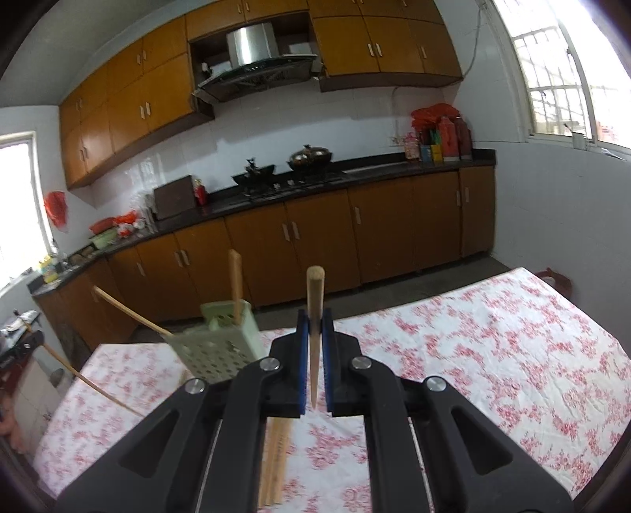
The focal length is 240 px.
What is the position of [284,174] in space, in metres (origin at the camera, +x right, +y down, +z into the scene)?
(-0.234, -0.641, 1.781)

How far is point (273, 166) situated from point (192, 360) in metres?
1.46

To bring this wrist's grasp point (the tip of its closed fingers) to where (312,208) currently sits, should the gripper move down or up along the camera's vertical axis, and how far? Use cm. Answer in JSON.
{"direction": "up", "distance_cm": 32.3}

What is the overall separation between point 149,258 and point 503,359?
74.22 inches

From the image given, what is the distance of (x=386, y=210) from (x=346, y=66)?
102.9 centimetres

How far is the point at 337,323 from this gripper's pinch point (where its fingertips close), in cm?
35.7

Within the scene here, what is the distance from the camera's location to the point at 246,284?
156.6cm

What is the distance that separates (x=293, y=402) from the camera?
67 millimetres

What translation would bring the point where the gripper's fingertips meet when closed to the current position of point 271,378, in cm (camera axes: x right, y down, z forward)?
(-1.6, 0.4, -5.5)

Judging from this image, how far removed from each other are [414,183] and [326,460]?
1.50 m

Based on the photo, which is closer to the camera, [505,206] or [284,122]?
[505,206]

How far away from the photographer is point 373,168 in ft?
5.71

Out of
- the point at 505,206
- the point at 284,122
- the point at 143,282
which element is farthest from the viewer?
the point at 284,122

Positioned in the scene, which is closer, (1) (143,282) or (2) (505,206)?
(2) (505,206)

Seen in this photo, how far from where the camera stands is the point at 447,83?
56.18 inches

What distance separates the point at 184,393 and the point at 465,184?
5.881 ft

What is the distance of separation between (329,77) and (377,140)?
685 millimetres

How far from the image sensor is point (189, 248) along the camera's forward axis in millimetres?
1437

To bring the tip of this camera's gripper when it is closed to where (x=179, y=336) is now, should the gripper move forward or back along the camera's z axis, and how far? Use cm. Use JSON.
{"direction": "forward", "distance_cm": 15.1}

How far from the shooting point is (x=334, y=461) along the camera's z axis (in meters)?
0.22

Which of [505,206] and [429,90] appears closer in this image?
[505,206]

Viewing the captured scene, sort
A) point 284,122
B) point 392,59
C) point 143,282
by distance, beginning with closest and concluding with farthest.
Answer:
1. point 392,59
2. point 143,282
3. point 284,122

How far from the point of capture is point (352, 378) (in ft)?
0.25

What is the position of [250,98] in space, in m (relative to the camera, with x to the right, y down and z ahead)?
(-0.519, -1.286, 1.600)

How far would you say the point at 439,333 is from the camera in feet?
1.24

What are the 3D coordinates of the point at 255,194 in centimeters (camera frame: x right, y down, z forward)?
(-38.7, -41.4, 153.0)

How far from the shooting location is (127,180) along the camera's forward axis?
5.690 ft
